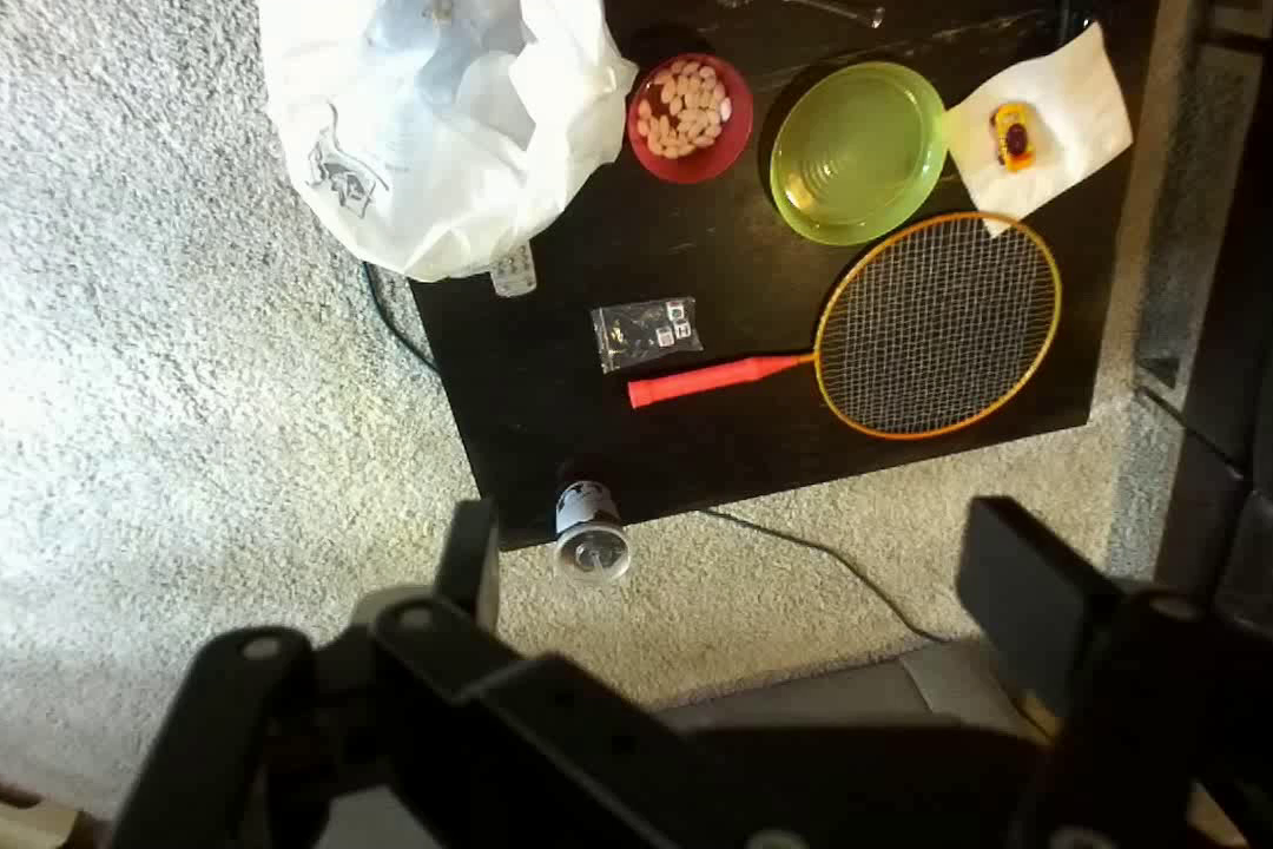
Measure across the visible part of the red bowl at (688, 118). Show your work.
True size ≈ 12.4 cm
Opposite edges: (689, 53), (689, 183)
Apparent size = 183 − 53 = 130 px
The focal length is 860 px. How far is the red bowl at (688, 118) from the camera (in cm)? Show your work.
Depth = focal length × true size / apparent size = 860 × 12.4 / 130 = 82.0 cm
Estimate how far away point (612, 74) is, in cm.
54.3
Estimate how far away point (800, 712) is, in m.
1.836
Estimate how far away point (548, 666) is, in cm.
9.7
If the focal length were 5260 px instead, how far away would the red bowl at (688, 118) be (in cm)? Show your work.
Depth = focal length × true size / apparent size = 5260 × 12.4 / 130 = 501.7 cm
